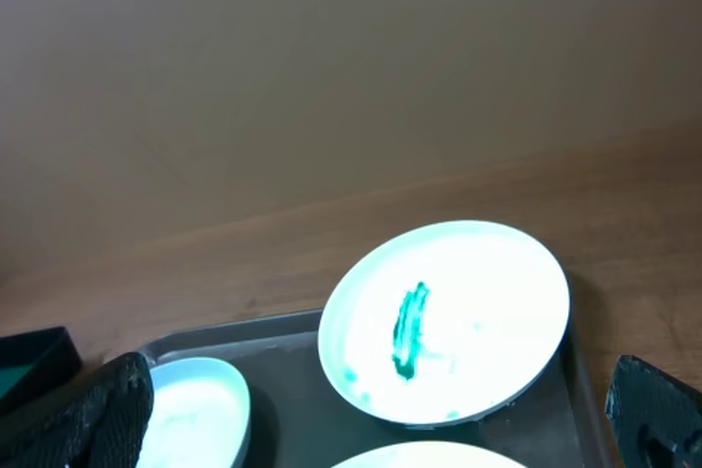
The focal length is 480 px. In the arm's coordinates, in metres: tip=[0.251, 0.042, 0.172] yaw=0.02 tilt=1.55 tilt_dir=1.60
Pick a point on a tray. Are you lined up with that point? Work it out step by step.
Tray: pixel (282, 335)
Going straight down, the gripper lands: below the image
Offset right in the image ≈ -0.154 m
Offset up in the image ≈ 0.263 m
Image right, in the arm's axes = (cos(yaw), sin(yaw)) = (cos(0.02), sin(0.02)) = (1.000, 0.020)
Image up, in the arm's axes = (-sin(yaw), cos(yaw)) = (-0.020, 1.000)
Move = offset right × image right + offset up × image up = -0.154 × (1.000, 0.020) + 0.263 × (-0.020, 1.000) = (-0.159, 0.260) m
Goal = tip + move = (0.251, 0.042) + (-0.159, 0.260) = (0.092, 0.302) m
Distance to move = √((-0.159)² + 0.260²) = 0.305 m
Lined up (within 0.02 m)? 0.305 ≥ 0.02, so no
